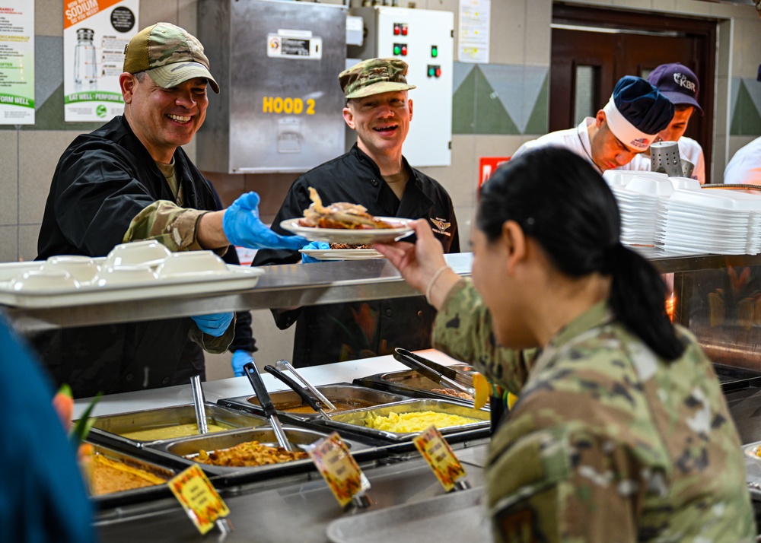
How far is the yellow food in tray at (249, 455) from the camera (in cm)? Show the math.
Opposite edges: (192, 457), (308, 456)
True size ≈ 24.5 cm
Size in pixels = √((308 − 192)² + (457 − 456)²) = 116 px
Focal length ≈ 880 px
Depth = focal length × true size ÷ size in pixels = 880 × 24.5 ÷ 116 = 185.9 cm
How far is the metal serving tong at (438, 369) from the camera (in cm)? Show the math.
Opposite edges: (393, 355), (473, 387)
True size ≈ 25.2 cm
Size in pixels = √((473 − 393)² + (387 − 355)²) = 86 px
Depth = focal length × true size ÷ size in pixels = 880 × 25.2 ÷ 86 = 257.9 cm
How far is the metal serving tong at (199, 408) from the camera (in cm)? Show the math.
Opposite edges: (195, 375), (203, 434)
True size ≈ 14.6 cm
Size in pixels = √((203 − 195)² + (434 − 375)²) = 60 px
Depth = focal length × true size ÷ size in pixels = 880 × 14.6 ÷ 60 = 214.1 cm
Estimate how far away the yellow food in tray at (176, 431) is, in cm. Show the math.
Opposite edges: (127, 438), (224, 425)
True size ≈ 23.7 cm
Size in pixels = √((224 − 127)² + (438 − 425)²) = 98 px
Depth = focal length × true size ÷ size in pixels = 880 × 23.7 ÷ 98 = 212.8 cm
